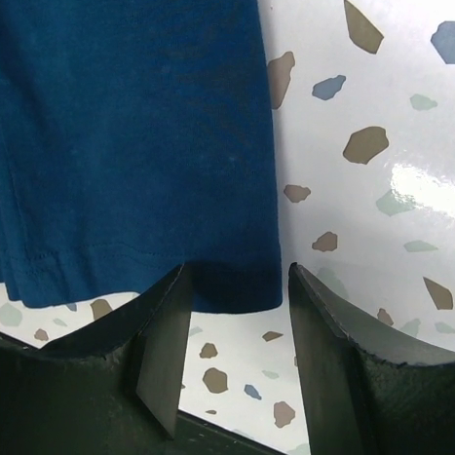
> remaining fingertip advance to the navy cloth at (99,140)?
3.8 cm
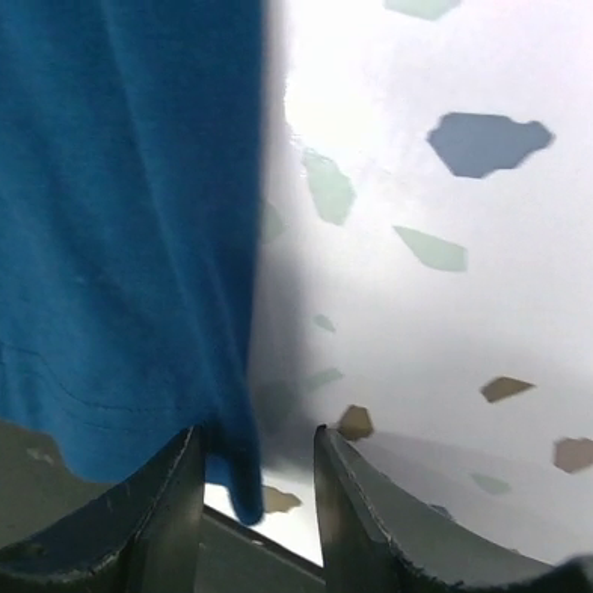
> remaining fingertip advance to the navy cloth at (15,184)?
4.0 cm
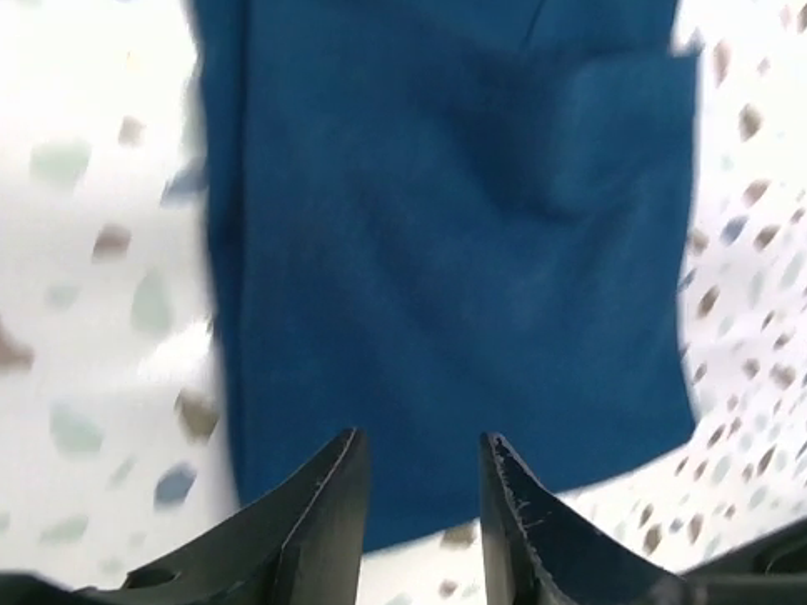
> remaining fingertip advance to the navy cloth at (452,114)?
12.9 cm
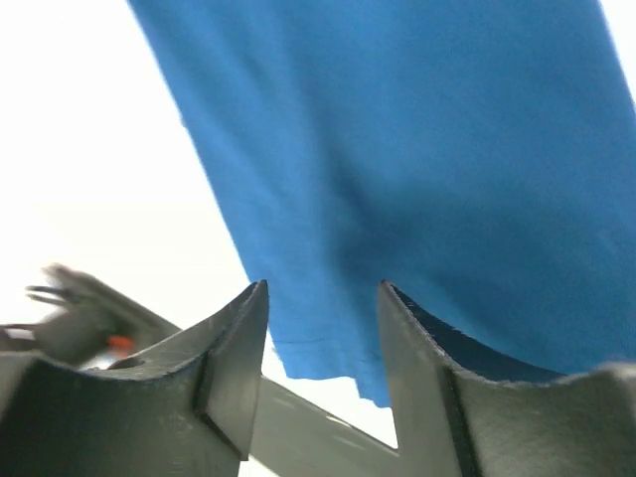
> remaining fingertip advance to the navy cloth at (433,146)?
3.4 cm
